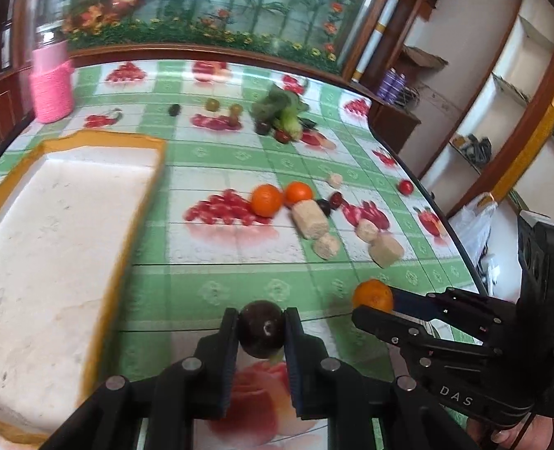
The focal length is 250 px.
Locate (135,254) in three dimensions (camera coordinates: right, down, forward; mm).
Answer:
(-122, 24, 194)

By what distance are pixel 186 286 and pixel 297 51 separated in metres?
1.388

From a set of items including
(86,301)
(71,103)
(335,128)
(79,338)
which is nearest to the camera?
(79,338)

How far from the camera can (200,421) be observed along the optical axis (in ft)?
0.412

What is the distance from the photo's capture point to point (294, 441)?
13.4cm

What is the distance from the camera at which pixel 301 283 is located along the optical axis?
0.233 m

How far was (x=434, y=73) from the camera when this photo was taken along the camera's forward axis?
4.139 feet

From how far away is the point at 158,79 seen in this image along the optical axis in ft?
1.431

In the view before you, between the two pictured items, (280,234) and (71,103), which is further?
(71,103)

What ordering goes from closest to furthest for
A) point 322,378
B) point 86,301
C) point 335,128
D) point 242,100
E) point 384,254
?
1. point 322,378
2. point 86,301
3. point 384,254
4. point 242,100
5. point 335,128

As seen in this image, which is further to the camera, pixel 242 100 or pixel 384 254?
pixel 242 100

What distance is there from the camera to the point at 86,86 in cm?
37.2

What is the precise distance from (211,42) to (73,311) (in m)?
1.260

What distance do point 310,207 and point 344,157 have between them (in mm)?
242

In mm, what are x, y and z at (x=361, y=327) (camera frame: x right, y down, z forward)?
(58, 68, 156)

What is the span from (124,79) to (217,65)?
20.5 centimetres

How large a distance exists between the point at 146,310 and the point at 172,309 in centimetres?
2.1

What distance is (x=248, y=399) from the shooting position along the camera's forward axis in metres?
0.147

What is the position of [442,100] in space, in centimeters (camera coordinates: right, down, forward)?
(108.2, -83.2, 125.2)

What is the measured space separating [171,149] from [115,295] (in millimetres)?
234

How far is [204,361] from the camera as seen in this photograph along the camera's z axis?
0.240 ft

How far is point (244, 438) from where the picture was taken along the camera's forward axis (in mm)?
127
